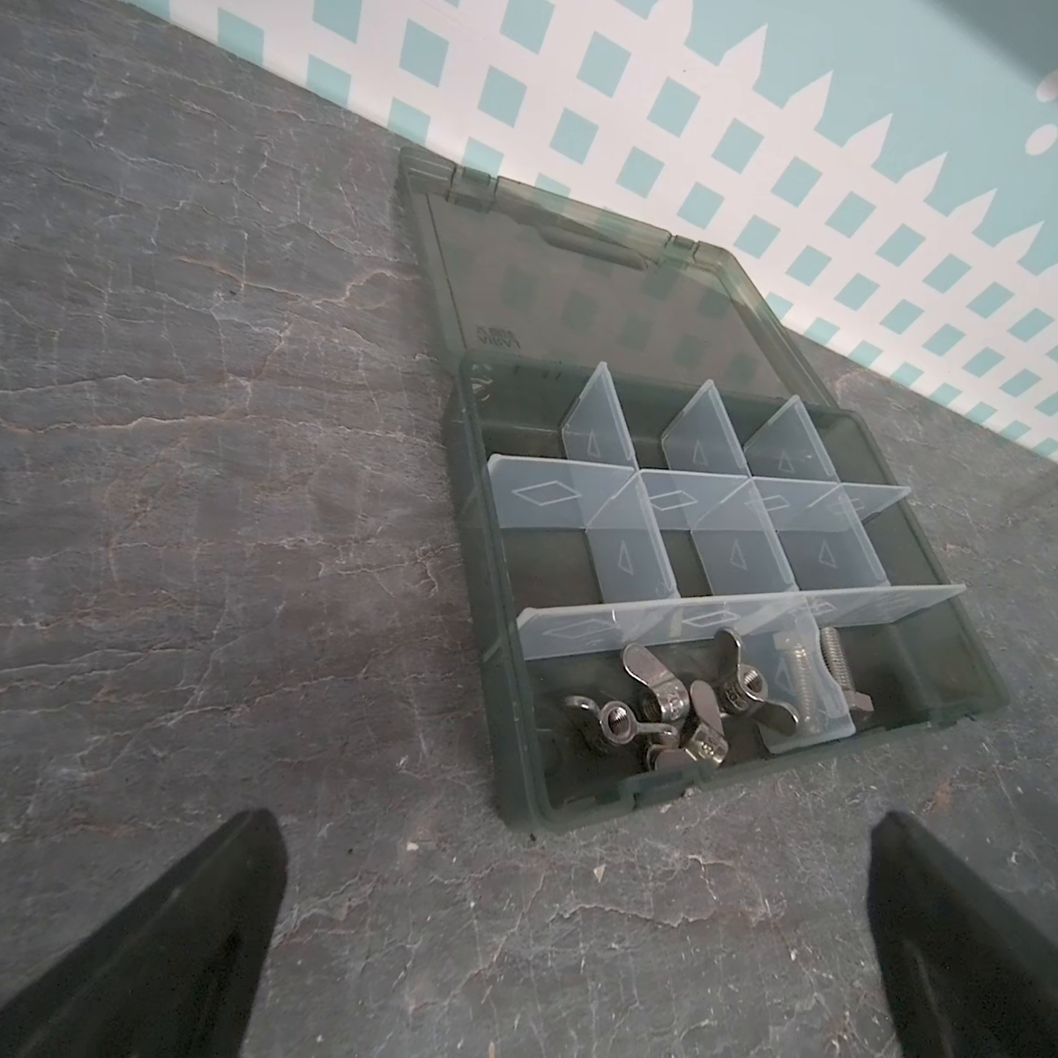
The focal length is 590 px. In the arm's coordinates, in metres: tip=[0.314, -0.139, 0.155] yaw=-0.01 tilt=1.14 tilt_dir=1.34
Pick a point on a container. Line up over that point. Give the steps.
Container: at (676, 497)
Spot straight below the gripper: (375, 912)
Offset right in the image ≈ 0.112 m
Offset up in the image ≈ 0.168 m
Image right, in the arm's axes = (cos(yaw), sin(yaw)) = (cos(-0.01), sin(-0.01)) = (1.000, -0.010)
Image up, in the arm's axes = (-sin(yaw), cos(yaw)) = (0.010, 1.000)
Move = offset right · image right + offset up · image up = 0.112 · (1.000, -0.010) + 0.168 · (0.010, 1.000) = (0.114, 0.167) m
Goal = tip + move = (0.314, -0.139) + (0.114, 0.167) = (0.428, 0.028) m
Length of the move = √(0.114² + 0.167²) = 0.202 m
Lined up to begin with (within 0.02 m)? 0.202 ≥ 0.02, so no
